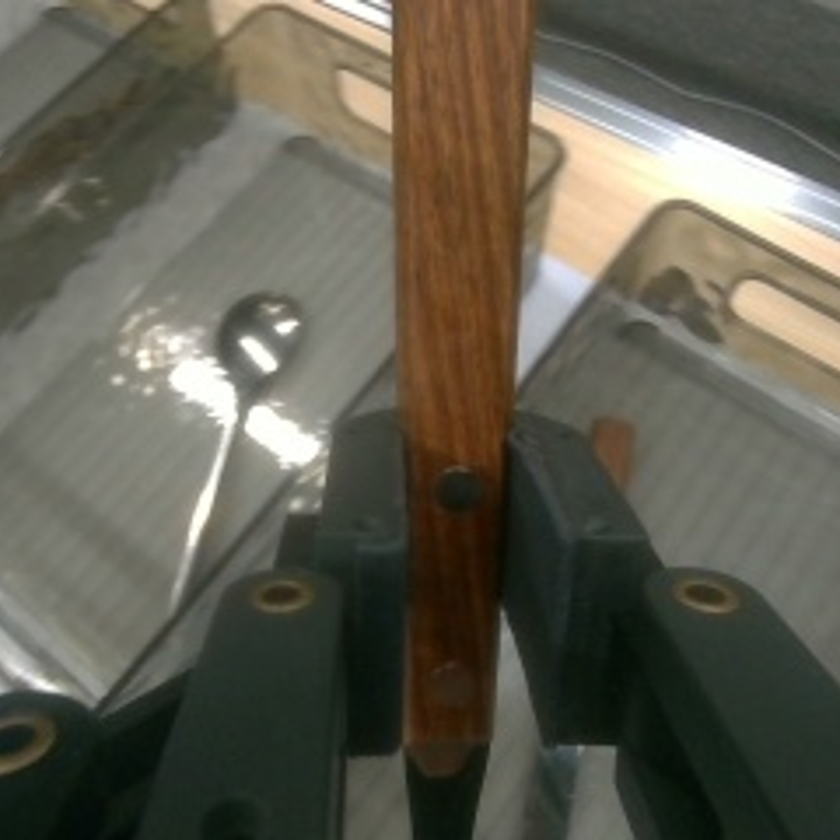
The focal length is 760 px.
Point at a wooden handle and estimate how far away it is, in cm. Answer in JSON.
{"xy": [463, 40], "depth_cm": 7.7}
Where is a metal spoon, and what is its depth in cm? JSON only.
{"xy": [257, 337], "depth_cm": 34.5}
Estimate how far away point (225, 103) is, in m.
0.360
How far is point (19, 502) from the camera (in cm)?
32.3
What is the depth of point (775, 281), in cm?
26.7
